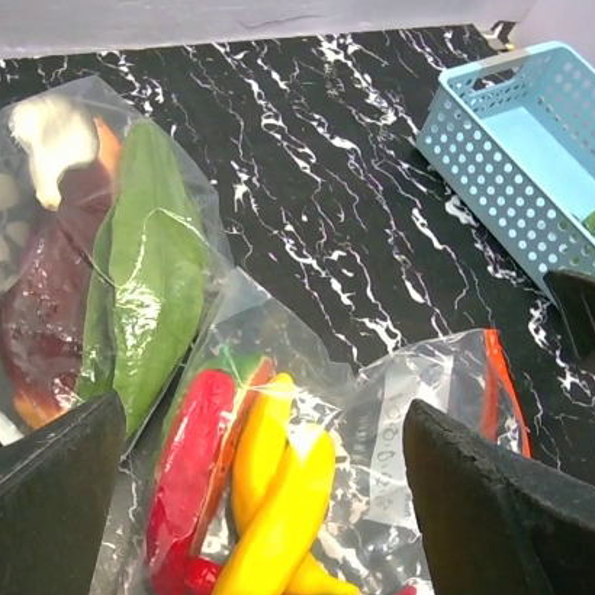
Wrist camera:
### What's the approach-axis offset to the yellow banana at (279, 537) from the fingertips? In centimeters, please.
To be level with the yellow banana at (279, 537), the gripper must still advance 3.3 centimeters.

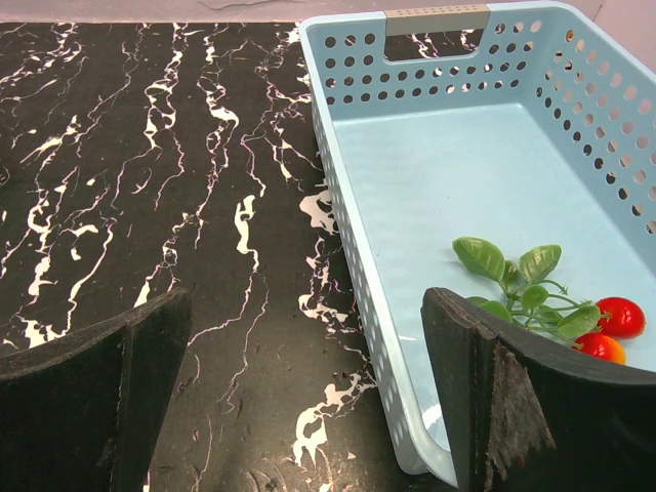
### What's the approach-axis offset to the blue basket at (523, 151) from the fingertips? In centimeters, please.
To be level with the blue basket at (523, 151), the gripper must still advance 18.2 centimeters.

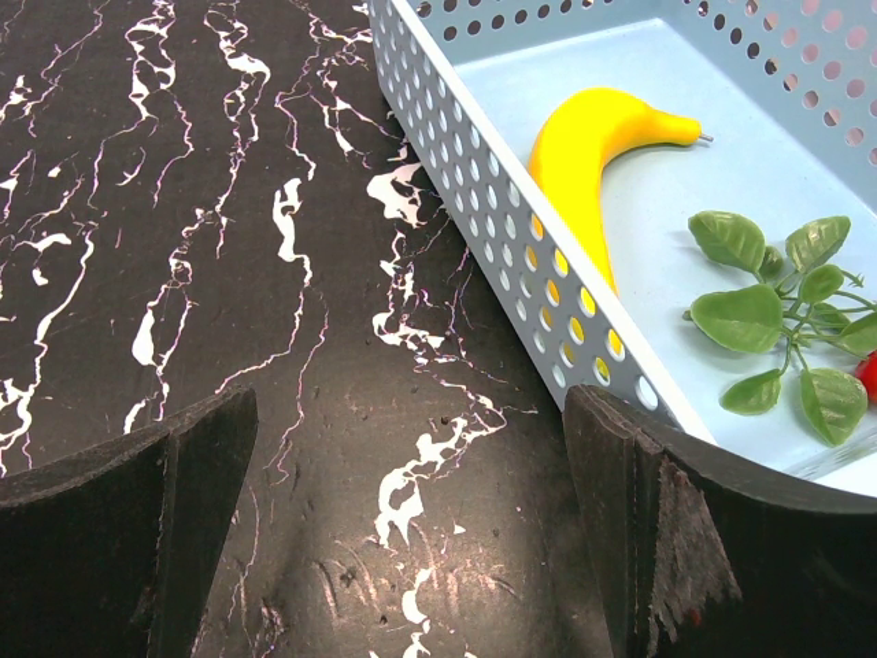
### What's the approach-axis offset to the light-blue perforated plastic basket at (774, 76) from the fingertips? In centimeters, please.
To be level with the light-blue perforated plastic basket at (774, 76), the gripper must still advance 20.1 centimeters.

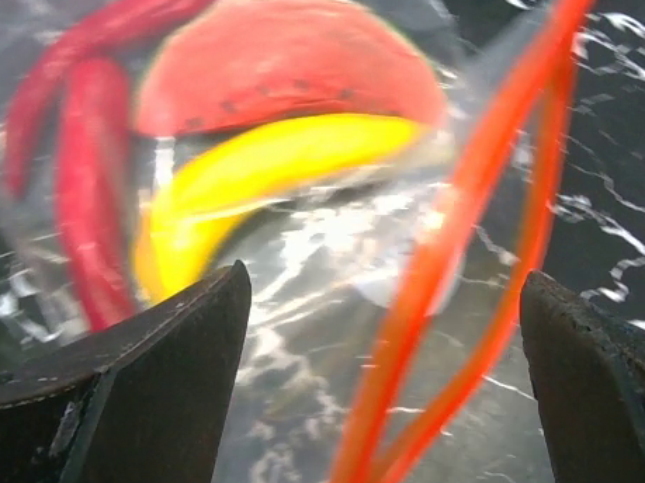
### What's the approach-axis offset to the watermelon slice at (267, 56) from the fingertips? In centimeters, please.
To be level with the watermelon slice at (267, 56), the gripper must still advance 13.8 centimeters.

